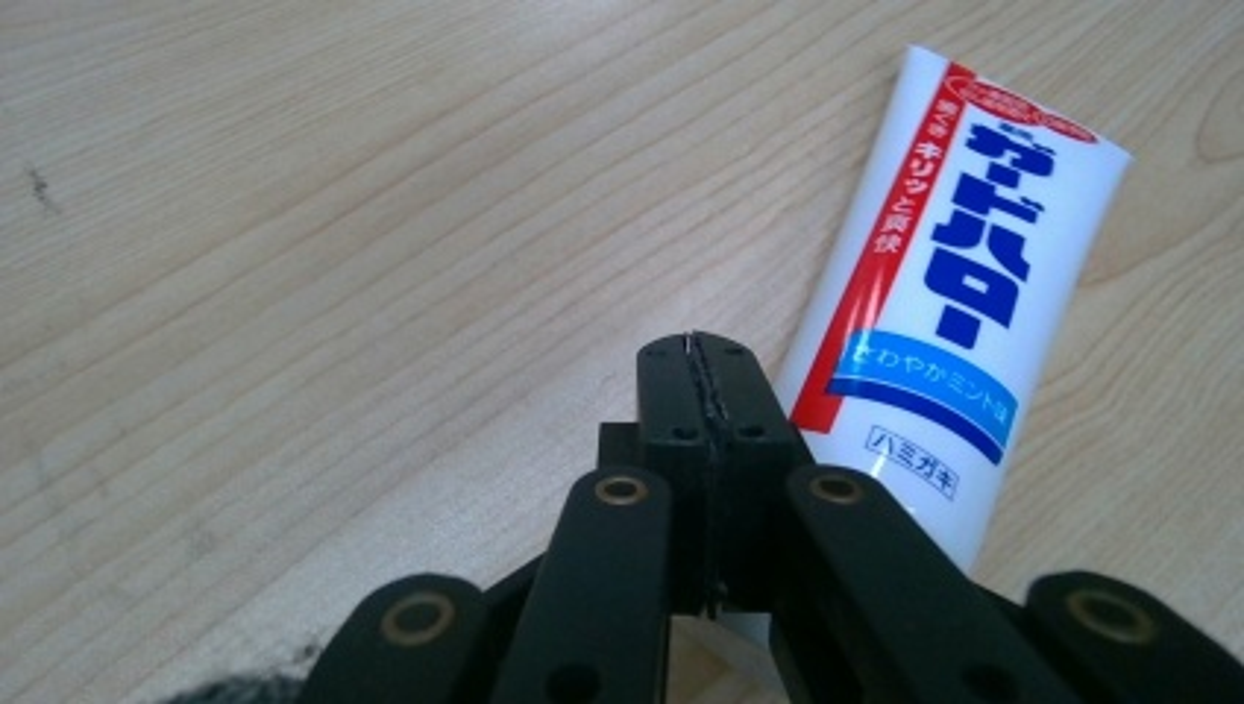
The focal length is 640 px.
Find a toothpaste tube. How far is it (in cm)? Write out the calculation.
Location: (940, 277)
Edge pixels: (830, 263), (1046, 349)
Apparent size = √((1046 − 830)² + (349 − 263)²) = 232 px
Actual size ≈ 4.6 cm
Distance from the camera = focal length × actual size / apparent size = 640 × 4.6 / 232 = 12.7 cm
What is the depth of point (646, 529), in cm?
6.6
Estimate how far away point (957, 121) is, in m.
0.145
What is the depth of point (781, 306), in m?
0.145
